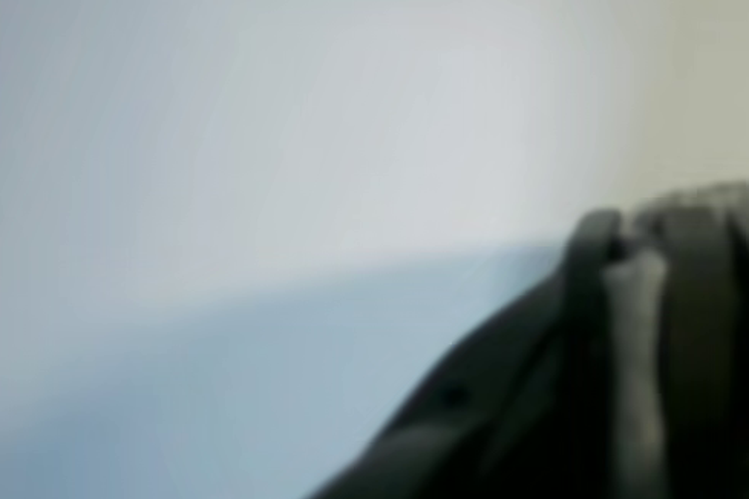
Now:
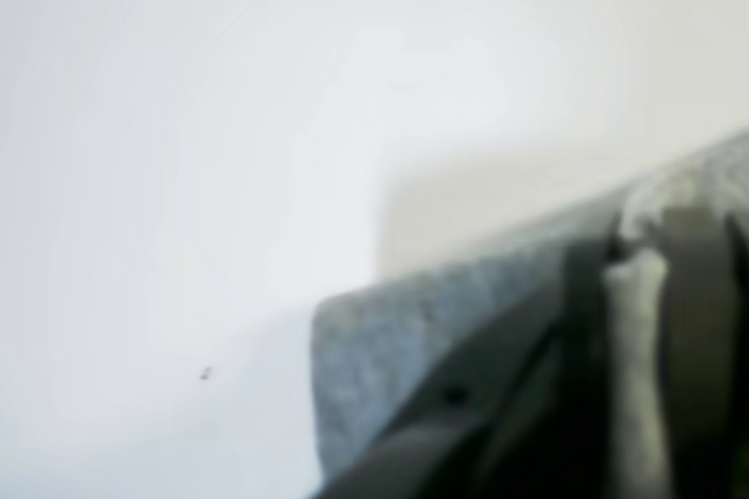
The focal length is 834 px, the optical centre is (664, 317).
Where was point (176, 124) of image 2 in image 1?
[284, 430]
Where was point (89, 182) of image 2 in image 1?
[191, 478]
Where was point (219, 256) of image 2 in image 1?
out of view
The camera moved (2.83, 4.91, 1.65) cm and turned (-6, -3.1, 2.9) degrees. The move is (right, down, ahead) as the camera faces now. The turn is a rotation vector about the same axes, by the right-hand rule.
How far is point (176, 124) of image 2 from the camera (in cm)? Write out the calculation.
Same point in image 1: (284, 430)
Lens distortion: small
Corrected for the turn = (284, 430) rotated by (6, 3.1, -2.9) degrees = (344, 358)
Disparity in y = 358 - 124 = 234 px
Pixels from centre = 358 - 317 = 41 px
Depth = (focal length · move down - pixels from centre · move ahead) / disparity = (834 · 4.91 - 41 · 1.65) / 234 = (4094.94 - 67.65) / 234 = 4027.29 / 234 = 17.2 cm
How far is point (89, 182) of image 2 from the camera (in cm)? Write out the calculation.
Same point in image 1: (191, 478)
Lens distortion: small
Corrected for the turn = (191, 478) rotated by (6, 3.1, -2.9) degrees = (262, 407)
Disparity in y = 407 - 182 = 225 px
Pixels from centre = 407 - 317 = 90 px
Depth = (focal length · move down - pixels from centre · move ahead) / disparity = (834 · 4.91 - 90 · 1.65) / 225 = (4094.94 - 148.5) / 225 = 3946.44 / 225 = 17.5 cm
